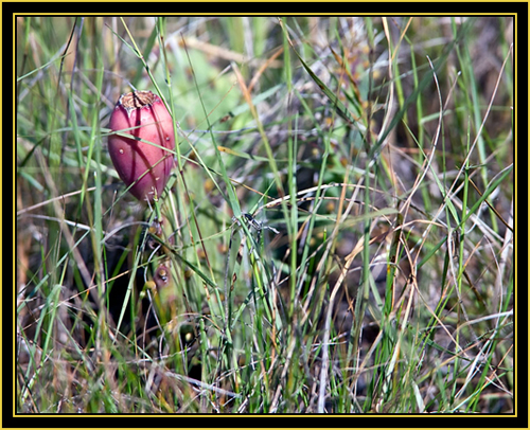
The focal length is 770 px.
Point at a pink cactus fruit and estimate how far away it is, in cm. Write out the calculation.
Position in the image: (139, 151)
Edge pixels: (138, 91), (147, 200)
Apparent span = sqrt((147 - 138)**2 + (200 - 91)**2) = 109 px
Real span ~ 5.9 cm
Depth = focal length * real span / apparent span = 770 * 5.9 / 109 = 41.7 cm
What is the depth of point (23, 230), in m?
0.546
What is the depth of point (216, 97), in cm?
59.3
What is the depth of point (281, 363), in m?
0.398
